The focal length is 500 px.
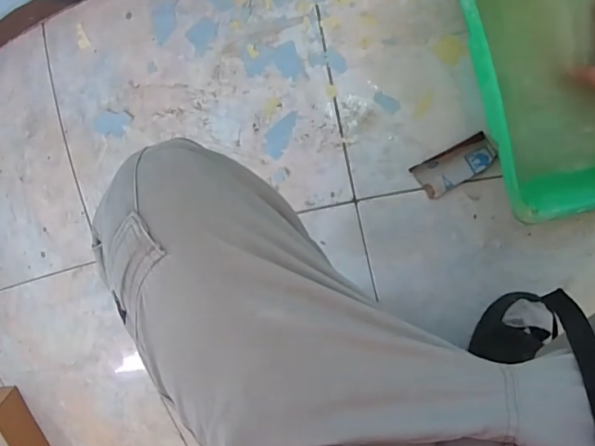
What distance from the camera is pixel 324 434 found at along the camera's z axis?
12.89 inches

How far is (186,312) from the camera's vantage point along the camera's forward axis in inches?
12.96

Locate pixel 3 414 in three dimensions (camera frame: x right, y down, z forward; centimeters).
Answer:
(-61.3, 33.8, 82.6)

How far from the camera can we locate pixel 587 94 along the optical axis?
52.2cm

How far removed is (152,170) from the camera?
0.342 metres

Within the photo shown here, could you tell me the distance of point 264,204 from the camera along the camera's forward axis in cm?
37.9

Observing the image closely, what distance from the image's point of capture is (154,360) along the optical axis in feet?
1.149

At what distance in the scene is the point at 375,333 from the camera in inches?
13.82

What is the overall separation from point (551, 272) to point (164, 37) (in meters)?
0.621

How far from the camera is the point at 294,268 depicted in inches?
13.65

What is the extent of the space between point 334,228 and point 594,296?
1.256 feet

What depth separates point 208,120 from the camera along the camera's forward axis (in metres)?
0.653

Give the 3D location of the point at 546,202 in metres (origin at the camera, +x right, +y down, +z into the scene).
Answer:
(0.263, -0.027, 0.491)

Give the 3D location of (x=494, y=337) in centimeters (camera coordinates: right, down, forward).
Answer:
(26.4, 15.3, 62.7)
